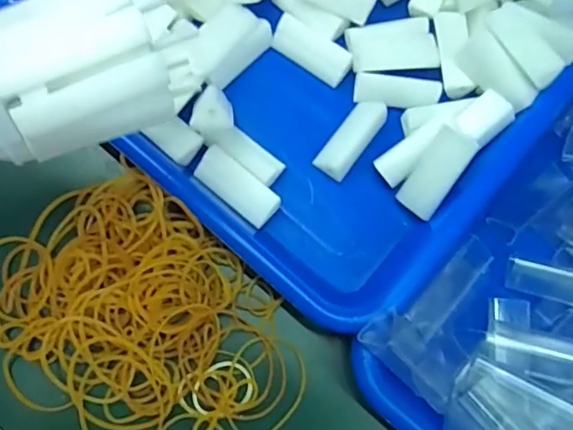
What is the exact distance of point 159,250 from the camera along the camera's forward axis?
255 millimetres

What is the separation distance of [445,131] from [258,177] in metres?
0.10

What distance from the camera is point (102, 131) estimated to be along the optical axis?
0.17 m

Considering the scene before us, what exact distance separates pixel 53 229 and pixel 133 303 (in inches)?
2.59

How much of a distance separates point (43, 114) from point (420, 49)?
210mm

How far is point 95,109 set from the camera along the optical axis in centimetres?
15.5

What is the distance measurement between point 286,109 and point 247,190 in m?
0.06

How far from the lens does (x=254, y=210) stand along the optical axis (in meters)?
0.27

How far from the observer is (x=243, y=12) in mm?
285

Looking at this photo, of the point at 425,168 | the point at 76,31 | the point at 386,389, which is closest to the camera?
the point at 76,31

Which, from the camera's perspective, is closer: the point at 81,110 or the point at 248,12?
the point at 81,110

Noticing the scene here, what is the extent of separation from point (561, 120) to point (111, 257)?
0.25m

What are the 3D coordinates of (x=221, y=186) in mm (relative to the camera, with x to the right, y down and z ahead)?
(-34, -15, 275)

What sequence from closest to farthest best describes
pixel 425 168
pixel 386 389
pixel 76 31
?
1. pixel 76 31
2. pixel 386 389
3. pixel 425 168

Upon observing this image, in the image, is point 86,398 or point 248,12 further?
point 248,12

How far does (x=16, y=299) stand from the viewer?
26.6cm

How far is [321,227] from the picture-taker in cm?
28.0

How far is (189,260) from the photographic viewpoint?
261mm

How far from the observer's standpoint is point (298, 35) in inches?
11.74

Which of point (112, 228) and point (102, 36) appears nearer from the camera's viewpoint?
point (102, 36)

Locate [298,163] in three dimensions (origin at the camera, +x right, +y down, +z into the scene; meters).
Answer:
(0.007, -0.028, 0.288)

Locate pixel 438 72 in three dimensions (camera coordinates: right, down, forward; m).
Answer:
(0.084, -0.079, 0.294)

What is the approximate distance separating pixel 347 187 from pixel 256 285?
7.2cm
